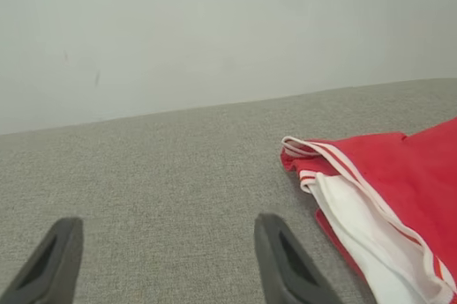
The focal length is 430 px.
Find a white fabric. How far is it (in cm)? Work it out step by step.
Position in the image: (385, 255)
Opposite edges: (371, 288), (421, 259)
Size in the image = √((421 - 371)² + (288 - 259)²) = 58 px
Actual size ≈ 2.5 cm
Distance = focal length × actual size / size in the image = 430 × 2.5 / 58 = 18.5 cm
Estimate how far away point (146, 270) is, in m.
0.24
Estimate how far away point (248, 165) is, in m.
0.31
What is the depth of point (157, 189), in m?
0.30
